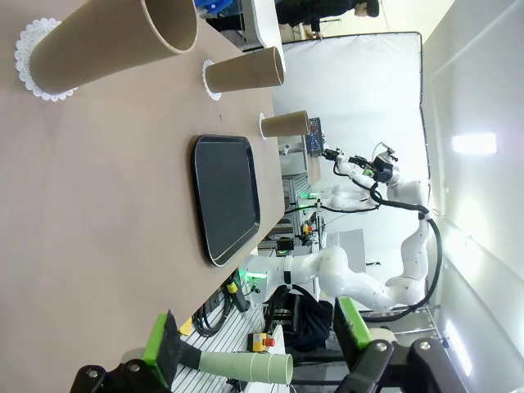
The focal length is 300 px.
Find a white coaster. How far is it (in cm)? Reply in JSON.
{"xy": [38, 29], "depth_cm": 20.4}
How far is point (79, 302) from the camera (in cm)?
26.0
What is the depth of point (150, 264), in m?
0.387
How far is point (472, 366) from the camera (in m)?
2.263
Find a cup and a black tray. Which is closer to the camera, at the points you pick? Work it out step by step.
Cup: at (259, 69), depth ≈ 56.9 cm
Black tray: at (226, 191), depth ≈ 65.9 cm
Comparison: 56.9 < 65.9
Closer: cup
